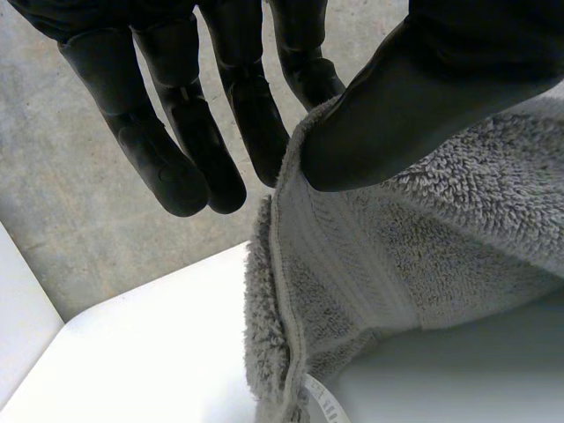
Depth-wise, the spot at pixel 151,251 exceeds the spot at pixel 170,386 by 29.3 centimeters.
distance from the spot at pixel 12,100 to the spot at pixel 151,251 is roughly 31.5 centimeters
The spot at pixel 49,237 is at a depth of 57.9 centimeters.
The spot at pixel 51,200 lies at roughly 56.8 centimeters from the camera.
The camera sees the spot at pixel 12,100 at a depth of 52.5 centimeters.
